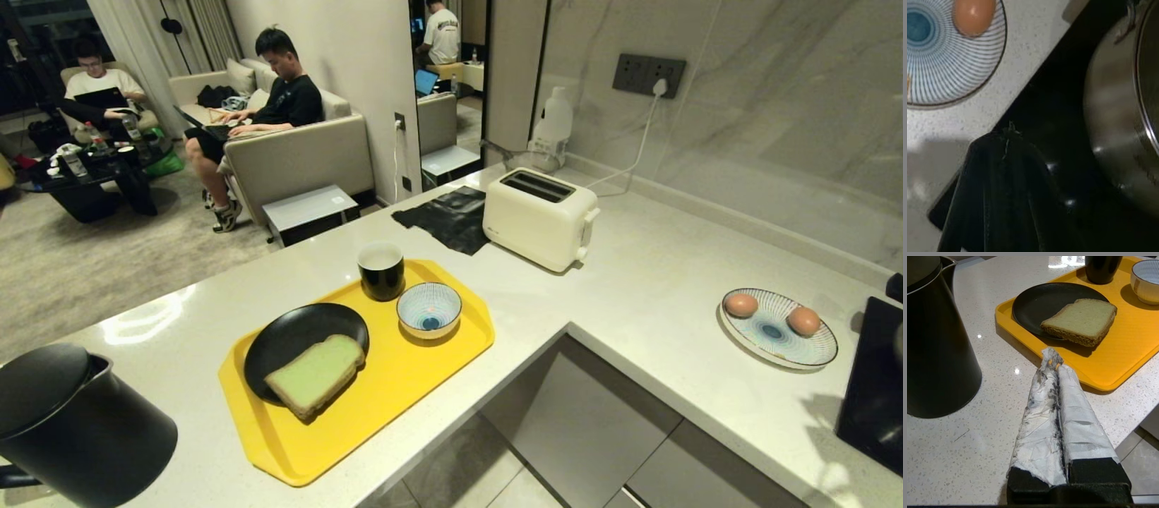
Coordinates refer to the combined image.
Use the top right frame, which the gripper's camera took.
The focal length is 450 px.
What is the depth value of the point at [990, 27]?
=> About 44.0 cm.
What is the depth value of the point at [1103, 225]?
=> About 45.3 cm.
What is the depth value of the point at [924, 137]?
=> About 40.8 cm.
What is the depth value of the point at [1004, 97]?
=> About 45.3 cm.
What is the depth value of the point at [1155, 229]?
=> About 47.9 cm.
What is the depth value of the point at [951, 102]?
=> About 41.2 cm.
